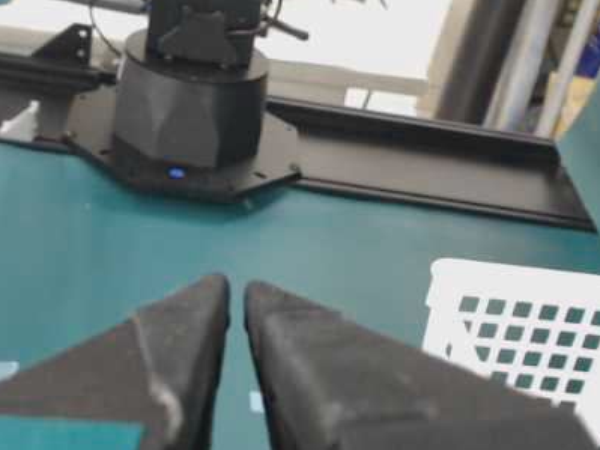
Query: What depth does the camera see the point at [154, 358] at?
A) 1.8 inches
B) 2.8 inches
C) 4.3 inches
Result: C
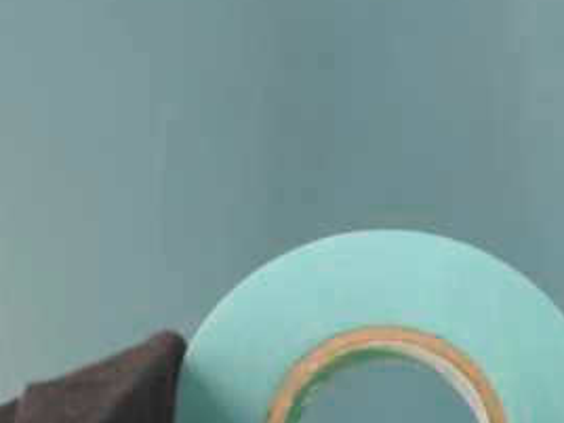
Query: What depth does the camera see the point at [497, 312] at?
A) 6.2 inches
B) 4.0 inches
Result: A
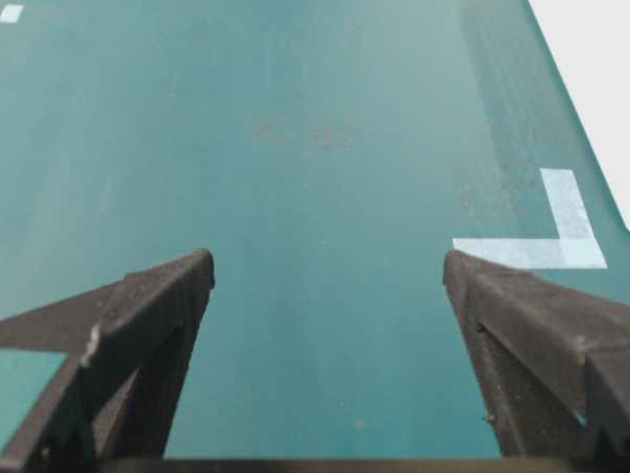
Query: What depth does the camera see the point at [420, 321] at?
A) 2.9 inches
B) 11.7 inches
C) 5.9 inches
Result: B
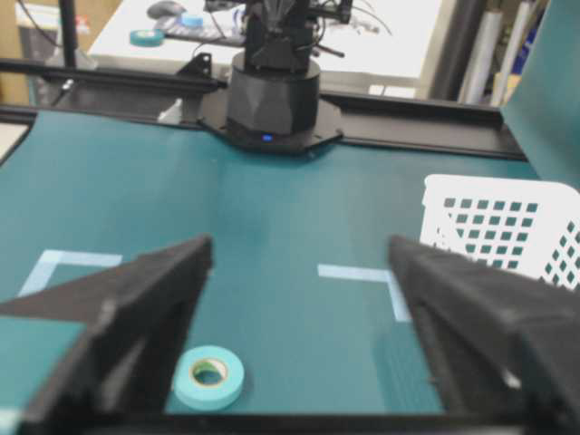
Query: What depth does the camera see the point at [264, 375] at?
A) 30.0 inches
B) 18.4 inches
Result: B
